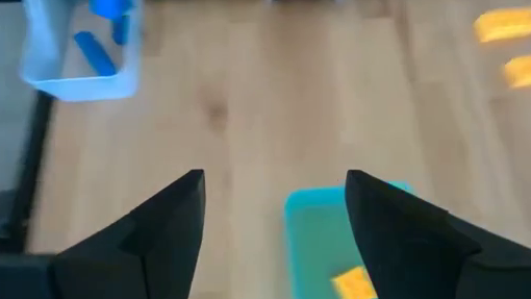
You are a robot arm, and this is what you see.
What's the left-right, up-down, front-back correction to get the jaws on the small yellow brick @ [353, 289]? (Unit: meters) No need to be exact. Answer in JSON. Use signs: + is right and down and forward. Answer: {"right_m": 0.11, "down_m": 0.21, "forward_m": 0.17}
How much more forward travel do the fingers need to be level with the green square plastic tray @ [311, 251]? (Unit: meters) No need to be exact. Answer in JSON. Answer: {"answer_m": 0.21}
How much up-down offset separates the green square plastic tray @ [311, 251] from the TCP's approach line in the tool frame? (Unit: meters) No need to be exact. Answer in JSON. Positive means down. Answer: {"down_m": 0.20}
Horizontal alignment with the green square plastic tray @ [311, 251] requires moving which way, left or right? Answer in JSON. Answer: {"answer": "right"}
